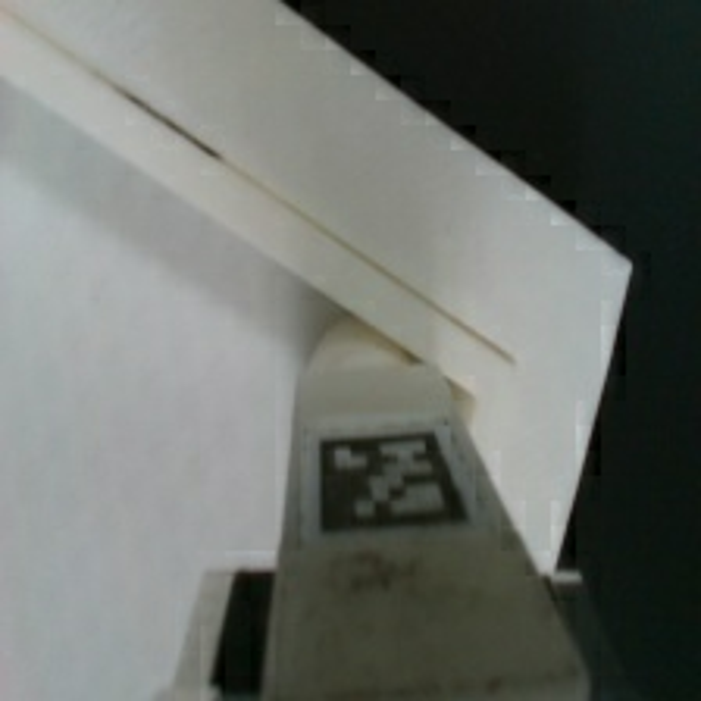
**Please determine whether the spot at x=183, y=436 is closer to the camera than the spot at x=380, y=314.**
Nope

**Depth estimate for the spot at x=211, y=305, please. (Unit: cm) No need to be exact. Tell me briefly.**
13 cm or so.

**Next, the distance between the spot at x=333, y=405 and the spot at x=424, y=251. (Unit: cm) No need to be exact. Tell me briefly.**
Best guess: 3 cm.

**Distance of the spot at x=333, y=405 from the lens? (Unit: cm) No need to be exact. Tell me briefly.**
It's about 9 cm away.

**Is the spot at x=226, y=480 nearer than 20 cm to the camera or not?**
Yep

